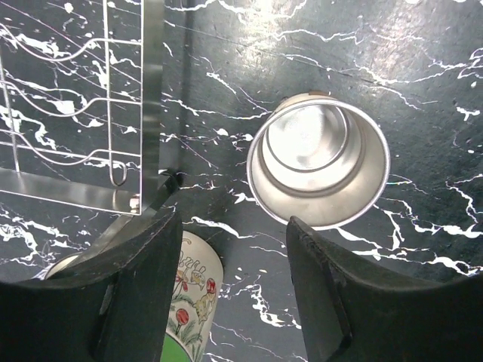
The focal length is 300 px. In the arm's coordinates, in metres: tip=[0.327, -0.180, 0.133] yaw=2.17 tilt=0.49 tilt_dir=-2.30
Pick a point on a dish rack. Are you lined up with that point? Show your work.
Dish rack: pixel (118, 120)
Going straight down, the gripper lands at: (251, 154)
Error right in the image ≈ -0.118 m
Error up in the image ≈ 0.026 m
Image right, in the arm's axes = (cos(yaw), sin(yaw)) = (cos(2.17), sin(2.17)) = (-0.564, 0.826)
Image up, in the arm's axes = (-sin(yaw), cos(yaw)) = (-0.826, -0.564)
Move = error right × image right + error up × image up = -0.118 × (-0.564, 0.826) + 0.026 × (-0.826, -0.564) = (0.045, -0.112) m
Goal = tip + move = (0.327, -0.180) + (0.045, -0.112) = (0.372, -0.292) m
Length of the move = √(0.045² + (-0.112)²) = 0.121 m
Lined up (within 0.02 m)? 0.121 ≥ 0.02, so no
